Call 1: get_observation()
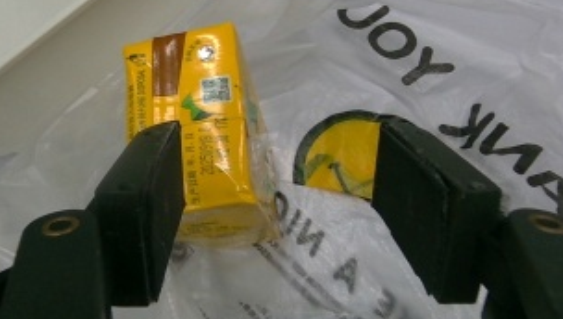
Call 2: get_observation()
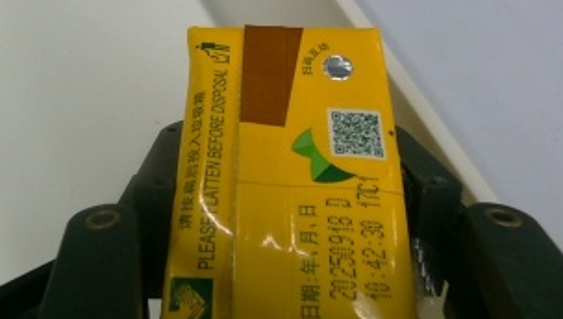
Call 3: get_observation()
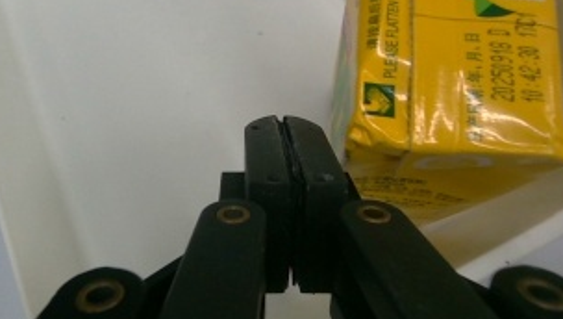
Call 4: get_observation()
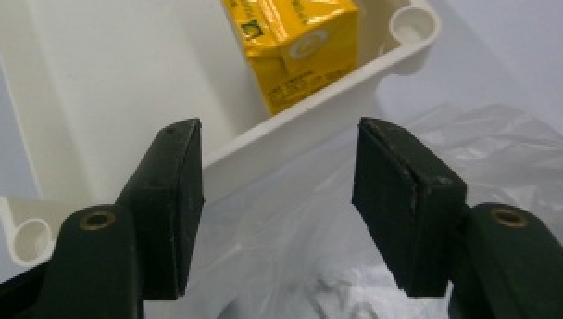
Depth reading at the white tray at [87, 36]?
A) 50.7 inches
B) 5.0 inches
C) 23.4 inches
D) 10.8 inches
D) 10.8 inches
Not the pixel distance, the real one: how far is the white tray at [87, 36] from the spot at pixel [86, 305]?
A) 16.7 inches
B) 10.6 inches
B) 10.6 inches
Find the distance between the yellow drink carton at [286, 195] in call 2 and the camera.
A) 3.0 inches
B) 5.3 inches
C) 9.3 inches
A) 3.0 inches
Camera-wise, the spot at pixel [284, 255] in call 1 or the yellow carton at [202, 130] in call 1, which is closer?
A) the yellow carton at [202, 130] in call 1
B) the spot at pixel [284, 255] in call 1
A) the yellow carton at [202, 130] in call 1
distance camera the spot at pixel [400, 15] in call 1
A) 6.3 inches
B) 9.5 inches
B) 9.5 inches
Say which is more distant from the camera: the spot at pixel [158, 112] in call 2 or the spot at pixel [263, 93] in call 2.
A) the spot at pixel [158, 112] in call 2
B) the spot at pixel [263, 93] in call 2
A) the spot at pixel [158, 112] in call 2
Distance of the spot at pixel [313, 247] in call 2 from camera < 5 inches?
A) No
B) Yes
B) Yes
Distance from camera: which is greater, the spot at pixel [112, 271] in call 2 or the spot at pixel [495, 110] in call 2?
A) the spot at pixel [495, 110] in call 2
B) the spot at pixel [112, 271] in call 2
A) the spot at pixel [495, 110] in call 2
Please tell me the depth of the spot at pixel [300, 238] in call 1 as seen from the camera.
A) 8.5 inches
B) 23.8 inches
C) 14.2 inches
A) 8.5 inches
